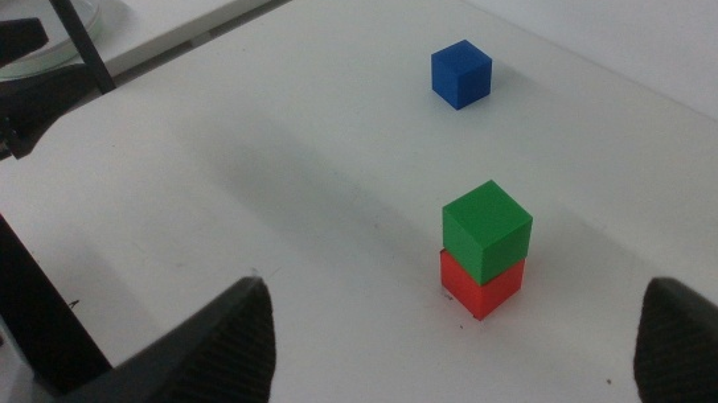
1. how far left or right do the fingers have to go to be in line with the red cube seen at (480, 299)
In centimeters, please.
4.0 right
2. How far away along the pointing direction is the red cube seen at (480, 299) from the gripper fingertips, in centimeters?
31.4
